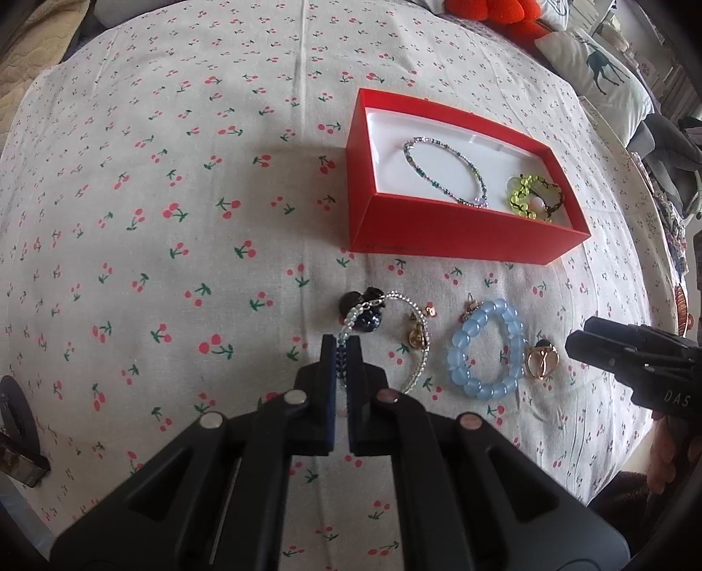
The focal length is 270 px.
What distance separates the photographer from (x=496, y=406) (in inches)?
5.50

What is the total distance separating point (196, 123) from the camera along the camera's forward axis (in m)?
0.169

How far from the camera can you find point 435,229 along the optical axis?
0.138m

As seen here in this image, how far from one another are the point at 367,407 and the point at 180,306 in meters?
0.110

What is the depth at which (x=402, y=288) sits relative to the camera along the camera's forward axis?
0.523 feet

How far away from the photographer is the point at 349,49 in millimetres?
235

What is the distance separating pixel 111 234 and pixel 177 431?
0.423 feet

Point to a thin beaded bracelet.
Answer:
[442, 169]

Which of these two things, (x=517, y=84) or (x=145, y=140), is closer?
(x=145, y=140)

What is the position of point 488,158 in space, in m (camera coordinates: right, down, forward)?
(0.112, -0.089, 0.166)

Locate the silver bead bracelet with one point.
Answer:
(417, 352)

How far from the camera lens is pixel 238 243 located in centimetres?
14.4

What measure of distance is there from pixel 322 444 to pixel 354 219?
0.382 feet

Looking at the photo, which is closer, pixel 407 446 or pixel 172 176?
pixel 407 446

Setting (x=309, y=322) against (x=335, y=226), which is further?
(x=335, y=226)

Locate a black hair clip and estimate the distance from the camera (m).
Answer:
[367,316], 0.139 m

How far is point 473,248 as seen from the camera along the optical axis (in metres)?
0.158

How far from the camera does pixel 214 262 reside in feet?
0.453

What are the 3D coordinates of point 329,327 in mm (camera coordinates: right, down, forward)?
(-5, 27, 144)

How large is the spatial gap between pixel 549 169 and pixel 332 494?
0.287 metres

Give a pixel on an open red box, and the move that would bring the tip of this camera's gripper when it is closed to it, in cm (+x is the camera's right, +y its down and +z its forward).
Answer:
[442, 236], offset (6.0, -5.8, 1.5)
